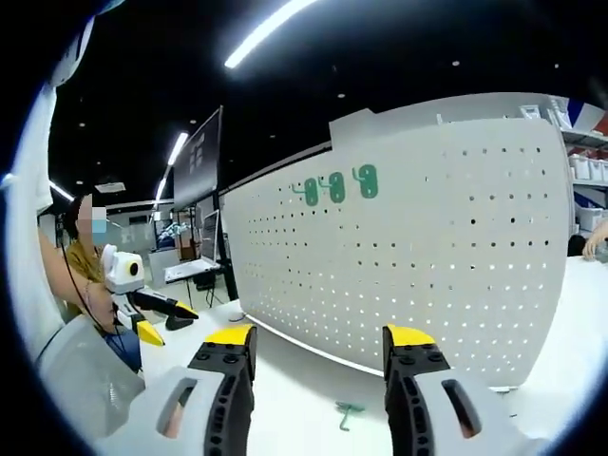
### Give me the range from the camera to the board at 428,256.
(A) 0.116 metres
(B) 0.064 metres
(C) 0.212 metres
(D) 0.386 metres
(C)

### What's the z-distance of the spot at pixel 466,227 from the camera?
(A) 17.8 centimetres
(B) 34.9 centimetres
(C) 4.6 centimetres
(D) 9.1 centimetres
(A)

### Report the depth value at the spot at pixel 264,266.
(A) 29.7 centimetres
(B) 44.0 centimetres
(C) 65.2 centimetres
(B)

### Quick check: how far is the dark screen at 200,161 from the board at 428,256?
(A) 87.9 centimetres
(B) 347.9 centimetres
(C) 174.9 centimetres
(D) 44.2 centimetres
(A)

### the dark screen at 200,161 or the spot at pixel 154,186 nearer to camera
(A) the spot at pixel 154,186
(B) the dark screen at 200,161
(B)

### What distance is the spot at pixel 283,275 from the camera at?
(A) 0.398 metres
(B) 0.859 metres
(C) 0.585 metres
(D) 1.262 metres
(A)

